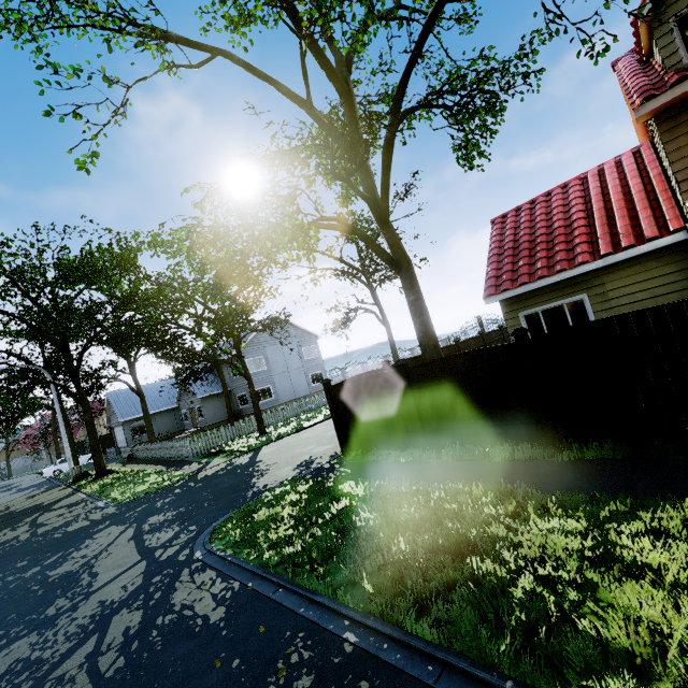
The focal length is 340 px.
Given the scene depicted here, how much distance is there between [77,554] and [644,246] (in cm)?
1630

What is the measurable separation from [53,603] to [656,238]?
618 inches

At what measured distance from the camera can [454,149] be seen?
41.0 ft

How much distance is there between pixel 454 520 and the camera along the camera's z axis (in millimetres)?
4840

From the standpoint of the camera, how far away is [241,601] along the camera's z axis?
459cm

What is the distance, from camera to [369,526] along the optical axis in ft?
17.2

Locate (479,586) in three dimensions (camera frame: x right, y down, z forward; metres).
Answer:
(1.43, 2.55, 3.62)

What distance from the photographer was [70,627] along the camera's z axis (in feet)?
16.9

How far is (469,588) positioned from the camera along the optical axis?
3.50 metres

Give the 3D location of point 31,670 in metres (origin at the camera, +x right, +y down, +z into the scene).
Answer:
(-3.99, 4.17, 4.39)

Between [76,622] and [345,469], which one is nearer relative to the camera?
[76,622]

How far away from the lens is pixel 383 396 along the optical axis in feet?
29.3

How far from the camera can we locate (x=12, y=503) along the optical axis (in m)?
22.1

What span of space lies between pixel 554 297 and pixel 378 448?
7.41 meters

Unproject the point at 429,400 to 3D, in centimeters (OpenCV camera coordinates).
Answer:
(199, 131, 800)

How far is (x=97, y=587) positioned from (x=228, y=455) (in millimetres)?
10399

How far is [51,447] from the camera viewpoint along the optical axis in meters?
65.4

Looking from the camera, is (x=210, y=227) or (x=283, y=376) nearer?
(x=210, y=227)

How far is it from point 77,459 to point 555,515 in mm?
39023

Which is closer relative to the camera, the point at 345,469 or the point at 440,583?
the point at 440,583

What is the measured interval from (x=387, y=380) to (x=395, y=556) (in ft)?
15.4

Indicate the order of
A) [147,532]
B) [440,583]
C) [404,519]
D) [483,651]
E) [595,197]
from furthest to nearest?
[595,197]
[147,532]
[404,519]
[440,583]
[483,651]

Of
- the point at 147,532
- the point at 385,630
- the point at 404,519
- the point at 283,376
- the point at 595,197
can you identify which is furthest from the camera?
the point at 283,376
